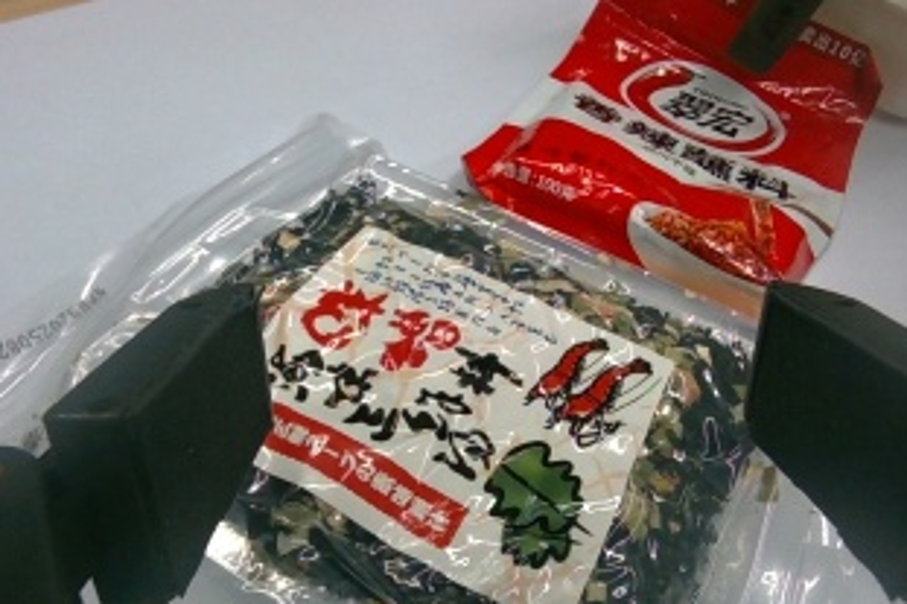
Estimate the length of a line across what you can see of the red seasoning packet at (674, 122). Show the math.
Physical span ≈ 15.4 cm
Edge pixels: (554, 72), (841, 193)
Span in the image = √((841 − 554)² + (193 − 72)²) = 311 px
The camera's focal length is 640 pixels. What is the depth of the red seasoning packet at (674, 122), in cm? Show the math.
Depth = focal length × physical span / span in the image = 640 × 15.4 / 311 = 31.7 cm
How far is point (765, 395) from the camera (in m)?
0.099
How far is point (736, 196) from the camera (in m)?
0.264
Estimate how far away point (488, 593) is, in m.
0.153
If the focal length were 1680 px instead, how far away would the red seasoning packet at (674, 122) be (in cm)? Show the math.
Depth = focal length × physical span / span in the image = 1680 × 15.4 / 311 = 83.2 cm
